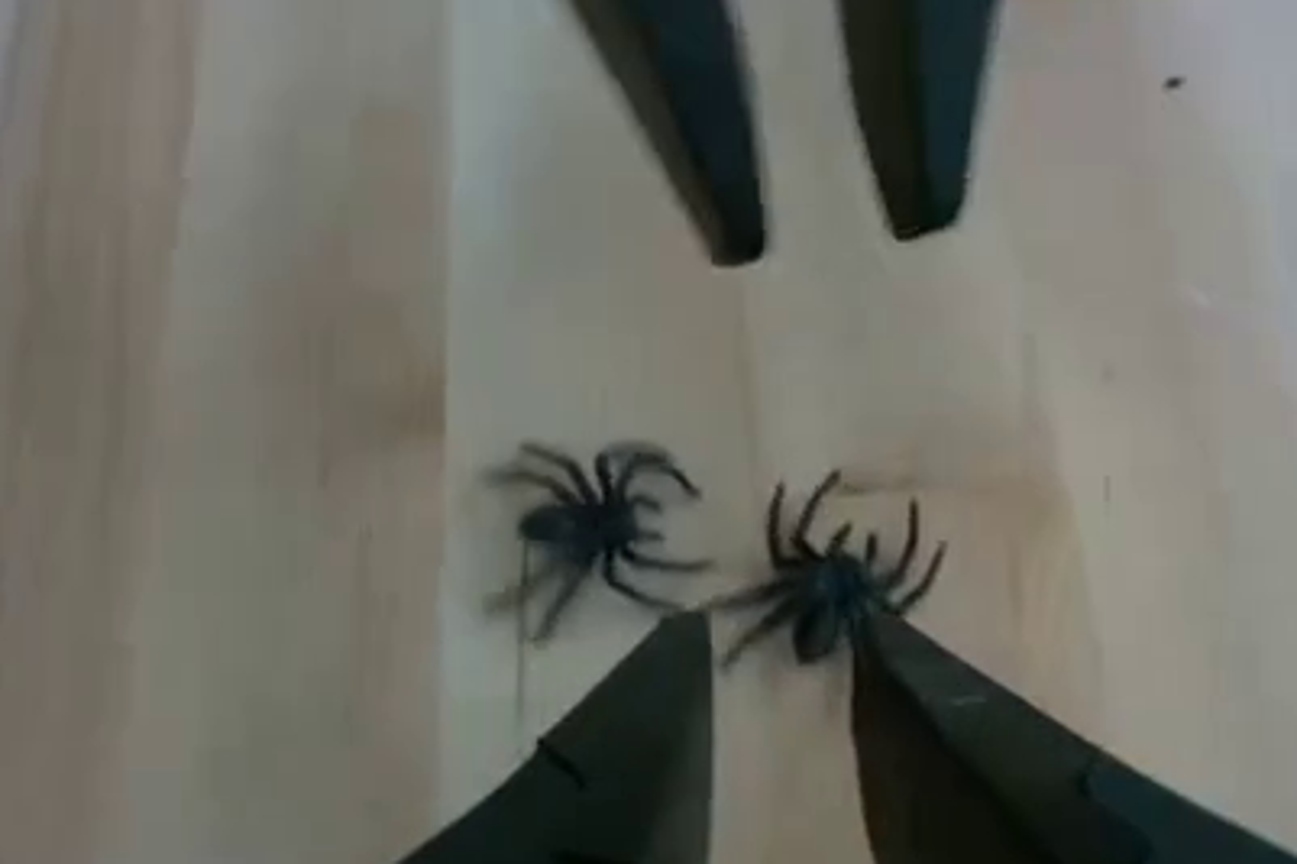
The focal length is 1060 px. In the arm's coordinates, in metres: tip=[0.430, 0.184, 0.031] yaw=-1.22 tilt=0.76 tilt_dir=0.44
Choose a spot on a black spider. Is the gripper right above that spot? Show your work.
Black spider: pixel (829, 587)
Spot straight below the gripper: (804, 737)
Gap right in the image ≈ 0.003 m
Gap up in the image ≈ 0.021 m
Image right, in the arm's axes = (cos(yaw), sin(yaw)) = (cos(-1.22), sin(-1.22)) = (0.344, -0.939)
Image up, in the arm's axes = (-sin(yaw), cos(yaw)) = (0.939, 0.344)
Move = gap right × image right + gap up × image up = 0.003 × (0.344, -0.939) + 0.021 × (0.939, 0.344) = (0.021, 0.004) m
New position = tip + move = (0.430, 0.184) + (0.021, 0.004) = (0.451, 0.188) m
Distance to move = √(0.021² + 0.004²) = 0.021 m
Lined up (within 0.02 m)? 0.021 ≥ 0.02, so no
